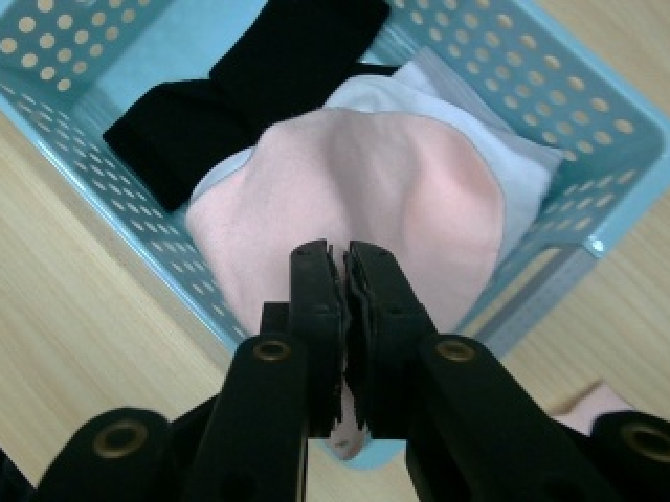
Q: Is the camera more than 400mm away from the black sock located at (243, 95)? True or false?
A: False.
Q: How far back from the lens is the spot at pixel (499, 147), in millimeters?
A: 270
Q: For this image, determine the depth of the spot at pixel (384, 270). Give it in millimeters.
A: 94
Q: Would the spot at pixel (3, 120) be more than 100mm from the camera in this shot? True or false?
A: True.
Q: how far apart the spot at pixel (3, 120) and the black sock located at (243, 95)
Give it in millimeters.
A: 176
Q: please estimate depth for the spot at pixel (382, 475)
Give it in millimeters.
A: 285
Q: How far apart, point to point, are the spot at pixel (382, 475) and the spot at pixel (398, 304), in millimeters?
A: 243
